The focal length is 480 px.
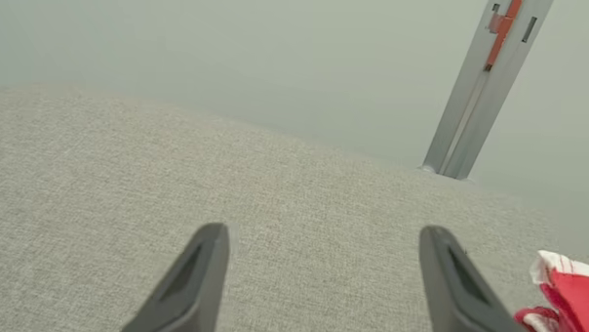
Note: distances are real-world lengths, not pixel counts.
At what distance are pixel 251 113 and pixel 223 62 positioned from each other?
0.090 m

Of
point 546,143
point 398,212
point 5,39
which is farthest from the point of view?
point 5,39

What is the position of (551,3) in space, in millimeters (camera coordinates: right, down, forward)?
(348, -220, 651)

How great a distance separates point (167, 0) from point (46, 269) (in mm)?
566

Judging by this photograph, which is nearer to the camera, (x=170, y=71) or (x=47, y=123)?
(x=47, y=123)

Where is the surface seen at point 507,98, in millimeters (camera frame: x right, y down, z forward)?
(319, -101, 713)

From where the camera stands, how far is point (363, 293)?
27.7 cm

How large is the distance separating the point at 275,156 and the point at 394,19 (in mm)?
377

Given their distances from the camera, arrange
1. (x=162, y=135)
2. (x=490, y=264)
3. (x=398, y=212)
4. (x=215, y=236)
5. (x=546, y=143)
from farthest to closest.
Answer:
(x=546, y=143) > (x=162, y=135) > (x=398, y=212) > (x=490, y=264) > (x=215, y=236)

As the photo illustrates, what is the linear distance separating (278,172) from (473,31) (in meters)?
0.447

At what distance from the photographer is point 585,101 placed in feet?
2.283

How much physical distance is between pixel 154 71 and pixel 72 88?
0.311m

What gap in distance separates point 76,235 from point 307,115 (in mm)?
537

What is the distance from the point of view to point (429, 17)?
689 mm

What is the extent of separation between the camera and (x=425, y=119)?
29.67 inches

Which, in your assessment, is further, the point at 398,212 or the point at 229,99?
the point at 229,99

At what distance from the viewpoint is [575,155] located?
28.88 inches

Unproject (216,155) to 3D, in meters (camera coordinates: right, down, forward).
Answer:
(-0.063, -0.008, 0.394)

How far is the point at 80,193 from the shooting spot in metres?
0.311

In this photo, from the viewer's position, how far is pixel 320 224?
331 millimetres

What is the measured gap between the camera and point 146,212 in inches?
12.04

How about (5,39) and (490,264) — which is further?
(5,39)

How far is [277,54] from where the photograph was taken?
0.742m
